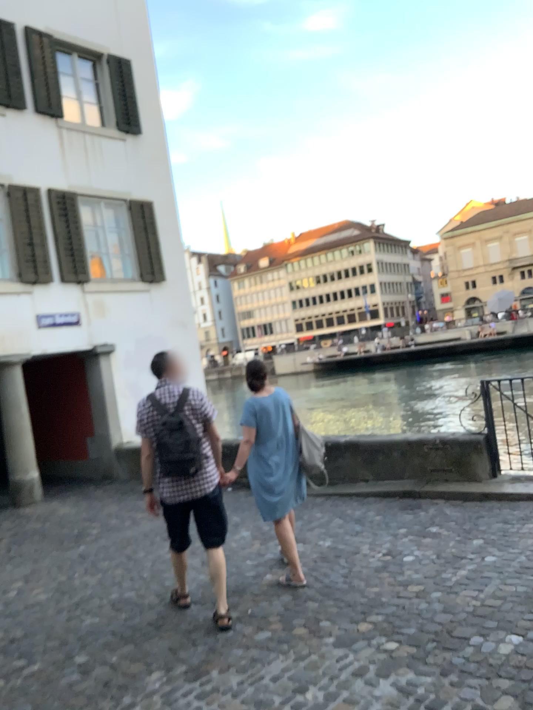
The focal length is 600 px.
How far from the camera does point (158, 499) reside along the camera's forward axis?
3734 millimetres

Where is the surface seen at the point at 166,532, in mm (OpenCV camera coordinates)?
(-640, 1204, 3900)

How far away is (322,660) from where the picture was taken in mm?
3027

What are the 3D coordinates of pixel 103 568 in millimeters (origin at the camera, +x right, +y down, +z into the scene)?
(-1348, 1838, 4984)

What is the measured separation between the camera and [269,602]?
389 centimetres

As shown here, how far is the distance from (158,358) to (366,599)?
1990 millimetres

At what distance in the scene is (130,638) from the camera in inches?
142

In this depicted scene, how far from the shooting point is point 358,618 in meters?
3.46

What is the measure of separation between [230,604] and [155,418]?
4.41ft

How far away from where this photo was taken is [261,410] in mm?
4199

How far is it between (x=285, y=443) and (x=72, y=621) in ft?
6.02

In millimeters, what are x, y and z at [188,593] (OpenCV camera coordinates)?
(-534, 1723, 4199)

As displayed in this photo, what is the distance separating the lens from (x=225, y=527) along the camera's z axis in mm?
3977

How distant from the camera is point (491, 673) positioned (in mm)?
2703

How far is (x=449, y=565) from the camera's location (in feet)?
13.5
